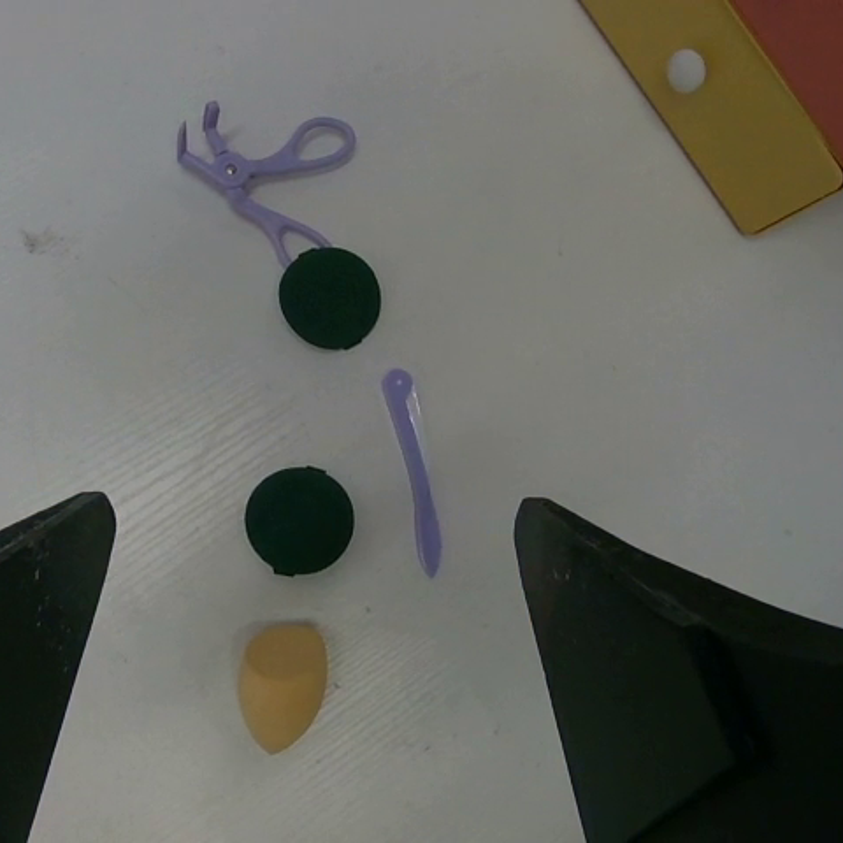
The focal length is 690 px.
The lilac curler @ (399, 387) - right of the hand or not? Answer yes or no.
Yes
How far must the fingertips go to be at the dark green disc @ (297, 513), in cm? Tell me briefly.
18.5 centimeters, roughly.
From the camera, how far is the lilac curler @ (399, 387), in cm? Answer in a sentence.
I'd say 34.9 centimeters.
